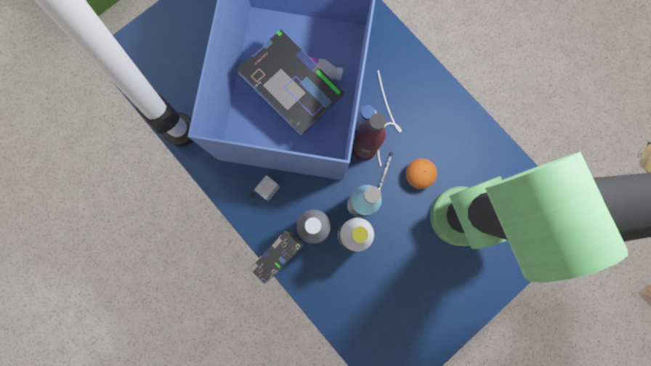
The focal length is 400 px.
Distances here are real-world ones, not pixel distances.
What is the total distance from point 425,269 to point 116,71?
73.0 centimetres

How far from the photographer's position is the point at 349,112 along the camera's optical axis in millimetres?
963

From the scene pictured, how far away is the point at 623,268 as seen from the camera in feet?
5.986

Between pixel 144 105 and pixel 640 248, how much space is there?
2.153m

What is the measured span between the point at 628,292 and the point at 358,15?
1798mm

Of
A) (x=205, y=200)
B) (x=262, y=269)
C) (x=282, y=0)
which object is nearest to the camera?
(x=262, y=269)

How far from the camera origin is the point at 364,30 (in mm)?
992

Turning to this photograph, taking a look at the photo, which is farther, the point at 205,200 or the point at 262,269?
the point at 205,200

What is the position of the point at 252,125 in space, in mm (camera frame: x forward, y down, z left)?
(955, -137, 176)

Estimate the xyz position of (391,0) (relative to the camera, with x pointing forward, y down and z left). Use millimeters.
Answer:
(1990, -916, -330)

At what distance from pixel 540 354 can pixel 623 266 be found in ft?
1.847

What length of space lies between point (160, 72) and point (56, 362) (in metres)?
1.514

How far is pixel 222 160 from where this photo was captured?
3.074 feet

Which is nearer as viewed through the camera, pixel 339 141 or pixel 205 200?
pixel 339 141

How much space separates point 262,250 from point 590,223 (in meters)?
0.675

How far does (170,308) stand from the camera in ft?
5.818

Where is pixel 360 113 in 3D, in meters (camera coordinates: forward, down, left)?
(0.878, -0.153, -0.076)

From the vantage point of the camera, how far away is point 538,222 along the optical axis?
406mm

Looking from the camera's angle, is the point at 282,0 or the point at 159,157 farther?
the point at 159,157

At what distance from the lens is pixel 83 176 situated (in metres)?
1.848

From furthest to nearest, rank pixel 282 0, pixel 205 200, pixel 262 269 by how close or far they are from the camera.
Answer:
pixel 205 200
pixel 282 0
pixel 262 269

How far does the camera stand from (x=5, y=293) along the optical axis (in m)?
1.773

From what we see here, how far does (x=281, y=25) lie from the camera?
39.01 inches
